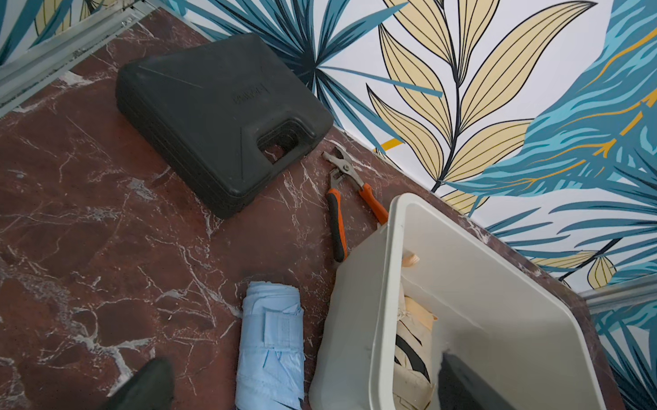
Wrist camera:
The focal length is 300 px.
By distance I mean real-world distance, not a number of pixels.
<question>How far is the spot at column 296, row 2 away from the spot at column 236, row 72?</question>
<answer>About 17.1 cm.</answer>
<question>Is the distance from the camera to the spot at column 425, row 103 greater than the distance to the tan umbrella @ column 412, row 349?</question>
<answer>Yep.</answer>
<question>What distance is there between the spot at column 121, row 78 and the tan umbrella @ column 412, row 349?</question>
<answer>About 43.8 cm.</answer>
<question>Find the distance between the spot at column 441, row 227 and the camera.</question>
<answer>About 34.3 cm.</answer>
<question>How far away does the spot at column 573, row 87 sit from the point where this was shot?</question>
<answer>About 49.9 cm.</answer>
